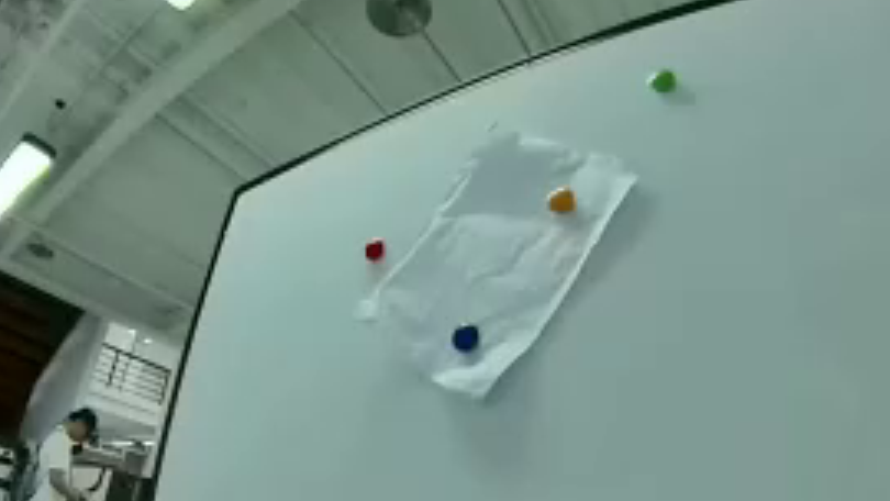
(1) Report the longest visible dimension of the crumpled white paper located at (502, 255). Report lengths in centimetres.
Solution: Probably 30.5 cm.
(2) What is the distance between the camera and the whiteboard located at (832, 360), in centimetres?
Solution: Somewhere near 33.2 cm.
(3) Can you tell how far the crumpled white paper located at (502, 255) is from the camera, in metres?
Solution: 0.530 m from the camera.
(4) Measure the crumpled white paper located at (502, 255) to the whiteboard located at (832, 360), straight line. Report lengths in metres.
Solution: Approximately 0.329 m.
